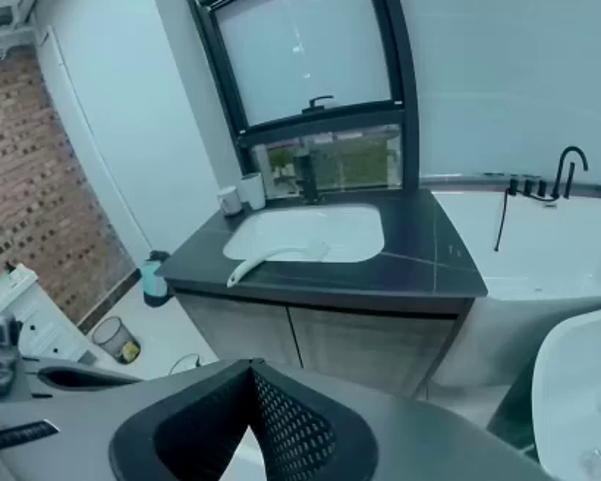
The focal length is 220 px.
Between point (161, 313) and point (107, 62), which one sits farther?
point (161, 313)

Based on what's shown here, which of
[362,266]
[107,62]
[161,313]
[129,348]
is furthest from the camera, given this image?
[161,313]

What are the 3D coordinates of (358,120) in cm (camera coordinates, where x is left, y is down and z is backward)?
(-37.0, -71.7, -128.7)

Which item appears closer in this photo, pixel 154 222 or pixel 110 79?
pixel 110 79

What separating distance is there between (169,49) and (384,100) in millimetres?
1282

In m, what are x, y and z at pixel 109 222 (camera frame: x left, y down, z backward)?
(2.192, -0.244, -1.980)

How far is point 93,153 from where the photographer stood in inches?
57.47

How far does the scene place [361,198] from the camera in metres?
0.881

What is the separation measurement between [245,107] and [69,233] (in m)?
2.187

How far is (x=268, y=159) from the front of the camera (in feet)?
5.273

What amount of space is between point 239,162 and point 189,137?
1.354 feet

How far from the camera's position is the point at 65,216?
4.892ft

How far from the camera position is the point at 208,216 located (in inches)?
58.90

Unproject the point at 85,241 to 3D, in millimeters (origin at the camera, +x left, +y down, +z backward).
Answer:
(2307, -19, -1720)

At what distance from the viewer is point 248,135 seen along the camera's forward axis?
55.20 inches

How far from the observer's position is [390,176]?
154.4 cm

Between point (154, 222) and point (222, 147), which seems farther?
point (154, 222)

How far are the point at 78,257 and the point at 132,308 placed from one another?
0.849 meters

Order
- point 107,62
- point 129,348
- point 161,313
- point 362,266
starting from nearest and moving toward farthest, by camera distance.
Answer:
point 362,266, point 107,62, point 129,348, point 161,313

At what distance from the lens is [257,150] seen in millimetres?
1576

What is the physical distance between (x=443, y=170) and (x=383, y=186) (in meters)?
0.434

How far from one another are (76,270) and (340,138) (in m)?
2.829

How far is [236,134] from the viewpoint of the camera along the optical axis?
1419 mm
